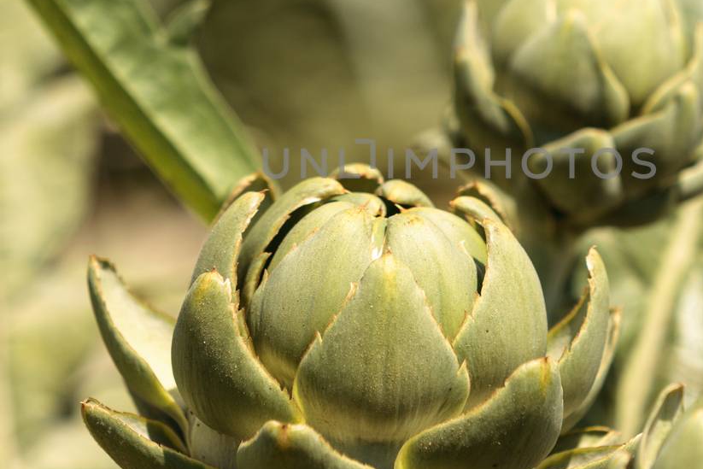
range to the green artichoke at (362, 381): 44.9 cm.
